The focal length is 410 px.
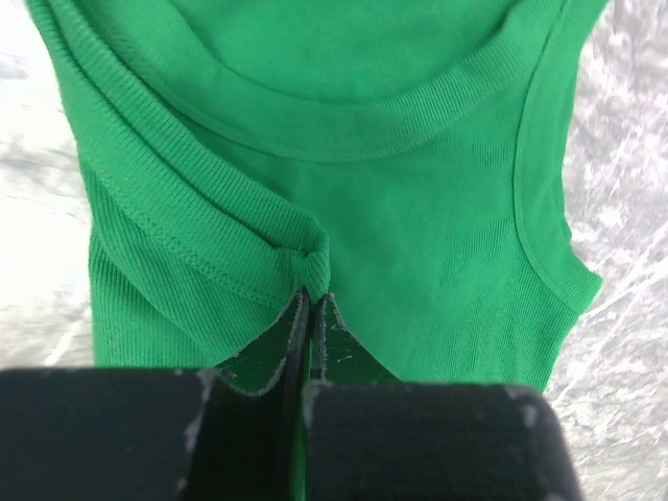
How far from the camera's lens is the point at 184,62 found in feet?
0.48

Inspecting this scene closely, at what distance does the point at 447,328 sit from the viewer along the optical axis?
0.750 ft

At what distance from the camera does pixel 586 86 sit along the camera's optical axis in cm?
21.1

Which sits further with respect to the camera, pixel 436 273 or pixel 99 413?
pixel 436 273

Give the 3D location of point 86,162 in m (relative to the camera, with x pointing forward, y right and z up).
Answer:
(0.145, -0.089, 0.033)

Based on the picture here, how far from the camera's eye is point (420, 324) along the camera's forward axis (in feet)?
0.73

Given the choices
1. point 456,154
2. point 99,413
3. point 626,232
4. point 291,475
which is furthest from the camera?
point 626,232

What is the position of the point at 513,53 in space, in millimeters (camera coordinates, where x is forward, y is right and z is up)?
(181, 81, 89)

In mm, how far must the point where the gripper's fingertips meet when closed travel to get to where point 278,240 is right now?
35

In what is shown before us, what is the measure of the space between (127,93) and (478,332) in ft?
0.69

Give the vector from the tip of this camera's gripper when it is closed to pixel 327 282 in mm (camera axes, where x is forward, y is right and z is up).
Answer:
(18, 4, 6)

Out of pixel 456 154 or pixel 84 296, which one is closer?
pixel 84 296

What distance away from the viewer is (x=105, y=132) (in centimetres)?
14.0

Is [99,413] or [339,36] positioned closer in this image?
[99,413]

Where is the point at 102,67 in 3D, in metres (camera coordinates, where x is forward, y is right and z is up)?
(0.136, -0.077, 0.063)

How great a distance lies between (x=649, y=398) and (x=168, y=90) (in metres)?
0.41

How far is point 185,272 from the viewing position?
0.530 ft

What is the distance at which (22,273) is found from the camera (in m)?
0.15

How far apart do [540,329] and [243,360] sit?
221 millimetres

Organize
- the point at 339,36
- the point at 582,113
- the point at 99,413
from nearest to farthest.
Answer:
1. the point at 99,413
2. the point at 339,36
3. the point at 582,113

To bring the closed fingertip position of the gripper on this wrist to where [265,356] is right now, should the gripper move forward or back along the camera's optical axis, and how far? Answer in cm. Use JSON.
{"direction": "back", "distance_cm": 6.3}

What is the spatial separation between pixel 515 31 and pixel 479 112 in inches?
1.41

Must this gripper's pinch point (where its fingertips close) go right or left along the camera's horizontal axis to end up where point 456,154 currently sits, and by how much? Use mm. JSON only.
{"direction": "right", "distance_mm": 65}

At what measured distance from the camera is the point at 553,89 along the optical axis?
0.20m

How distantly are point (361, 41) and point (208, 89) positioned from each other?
6.5 cm

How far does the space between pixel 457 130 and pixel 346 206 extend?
0.06 m

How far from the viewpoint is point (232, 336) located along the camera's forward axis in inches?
6.71
